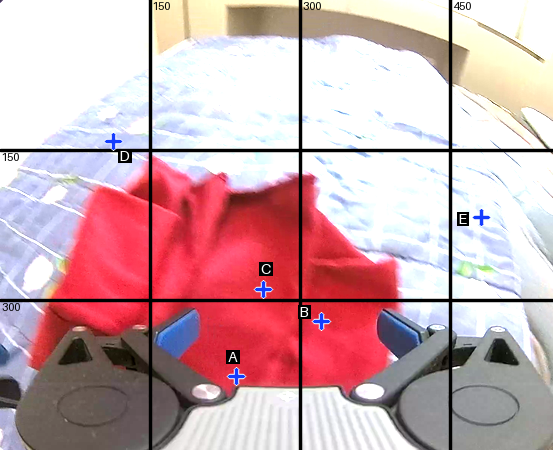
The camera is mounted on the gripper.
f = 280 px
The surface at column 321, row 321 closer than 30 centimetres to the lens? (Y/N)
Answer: Y
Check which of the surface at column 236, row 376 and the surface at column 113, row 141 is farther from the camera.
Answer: the surface at column 113, row 141
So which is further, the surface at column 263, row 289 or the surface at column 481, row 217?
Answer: the surface at column 481, row 217
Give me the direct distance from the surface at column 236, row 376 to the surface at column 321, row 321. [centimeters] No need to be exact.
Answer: approximately 8 centimetres
